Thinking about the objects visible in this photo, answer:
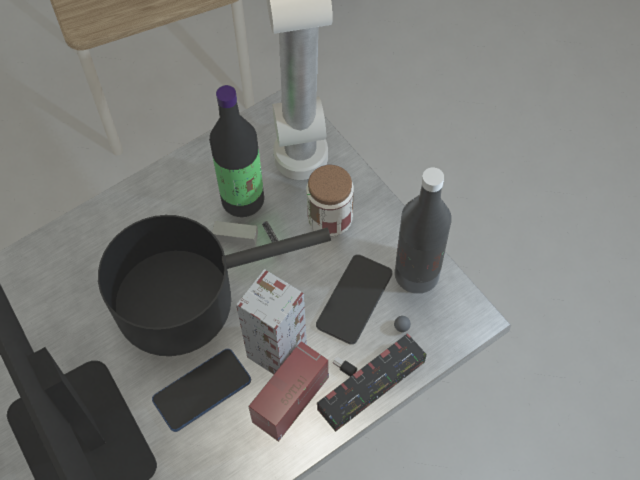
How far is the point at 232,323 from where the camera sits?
1578 millimetres

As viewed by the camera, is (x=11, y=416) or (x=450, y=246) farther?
(x=450, y=246)

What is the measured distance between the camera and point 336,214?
5.198 ft

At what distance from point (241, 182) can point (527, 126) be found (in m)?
1.27

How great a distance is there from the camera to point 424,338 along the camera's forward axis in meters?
1.56

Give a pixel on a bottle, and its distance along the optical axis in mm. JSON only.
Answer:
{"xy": [423, 236], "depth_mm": 1434}

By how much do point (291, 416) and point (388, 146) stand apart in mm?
1271

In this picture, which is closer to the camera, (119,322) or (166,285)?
(119,322)

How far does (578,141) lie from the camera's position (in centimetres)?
259.8

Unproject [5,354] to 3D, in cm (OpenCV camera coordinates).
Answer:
(-34.2, 12.5, 105.0)

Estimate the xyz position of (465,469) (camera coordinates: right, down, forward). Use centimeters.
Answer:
(32.8, 51.7, 217.3)

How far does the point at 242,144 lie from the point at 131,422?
46.3 cm

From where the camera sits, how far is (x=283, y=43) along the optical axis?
4.477 ft

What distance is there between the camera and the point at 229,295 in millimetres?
1564

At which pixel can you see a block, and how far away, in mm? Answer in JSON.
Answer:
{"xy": [235, 233], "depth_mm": 1632}

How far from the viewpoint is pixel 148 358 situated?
1551 mm

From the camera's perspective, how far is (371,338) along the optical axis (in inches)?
61.52

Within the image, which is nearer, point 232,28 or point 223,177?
point 223,177

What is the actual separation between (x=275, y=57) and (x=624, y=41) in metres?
1.00
